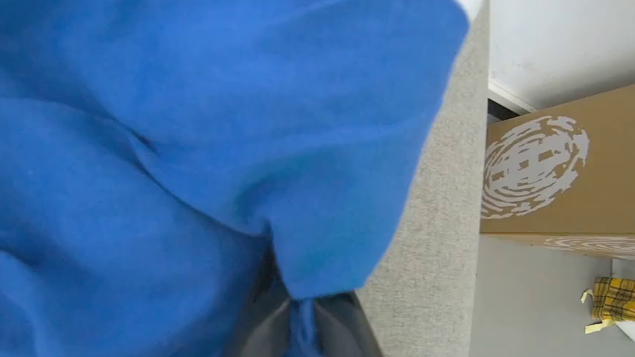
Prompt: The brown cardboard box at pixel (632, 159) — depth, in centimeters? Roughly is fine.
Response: 55 centimetres

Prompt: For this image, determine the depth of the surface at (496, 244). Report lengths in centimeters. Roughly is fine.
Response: 85 centimetres

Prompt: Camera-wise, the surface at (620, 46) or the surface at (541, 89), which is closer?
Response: The surface at (620, 46)

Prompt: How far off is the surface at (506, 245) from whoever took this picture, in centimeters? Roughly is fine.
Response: 86 centimetres

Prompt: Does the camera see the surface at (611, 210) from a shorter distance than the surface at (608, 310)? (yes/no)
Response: Yes

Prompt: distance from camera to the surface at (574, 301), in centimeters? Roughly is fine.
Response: 97 centimetres

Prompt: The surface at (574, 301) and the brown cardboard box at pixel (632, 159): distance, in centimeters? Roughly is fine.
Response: 60 centimetres

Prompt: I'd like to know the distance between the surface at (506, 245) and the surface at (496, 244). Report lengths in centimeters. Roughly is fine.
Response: 3 centimetres

